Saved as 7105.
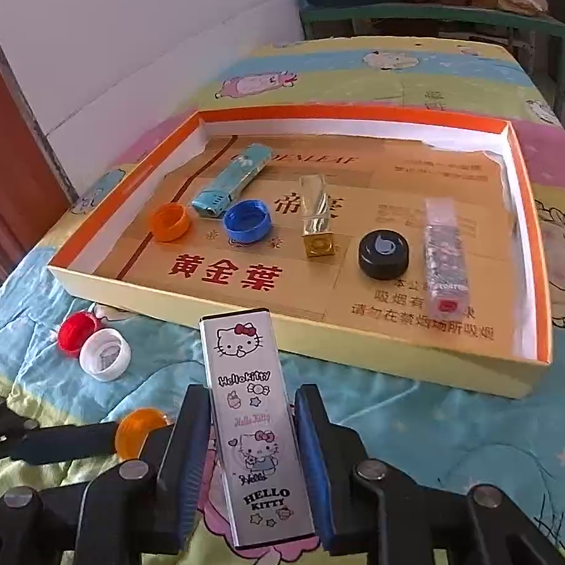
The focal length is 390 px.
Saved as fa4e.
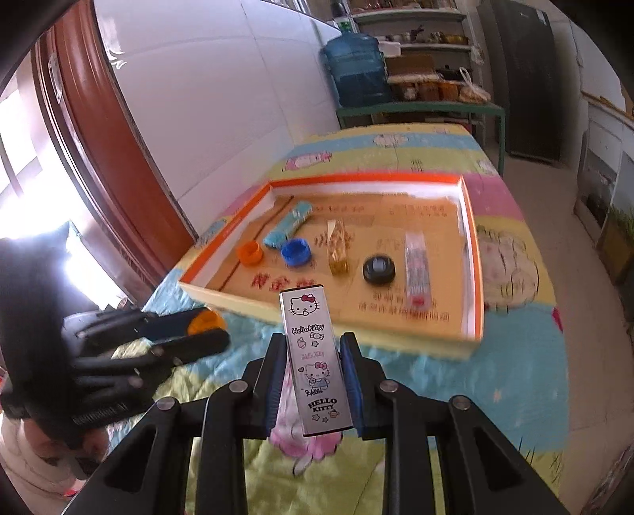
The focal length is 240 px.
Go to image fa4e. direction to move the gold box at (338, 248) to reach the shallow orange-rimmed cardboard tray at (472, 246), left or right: right
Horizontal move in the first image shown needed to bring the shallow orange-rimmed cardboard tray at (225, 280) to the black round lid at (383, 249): right.
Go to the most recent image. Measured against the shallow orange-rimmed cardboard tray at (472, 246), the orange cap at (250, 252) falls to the left in the image.
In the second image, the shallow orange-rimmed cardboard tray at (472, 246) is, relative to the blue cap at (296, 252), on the right.
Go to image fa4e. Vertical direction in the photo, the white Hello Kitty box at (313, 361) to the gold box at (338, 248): up.
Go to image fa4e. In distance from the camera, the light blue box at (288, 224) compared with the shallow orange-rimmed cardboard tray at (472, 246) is farther.
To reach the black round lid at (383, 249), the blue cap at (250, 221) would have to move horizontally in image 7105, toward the right.
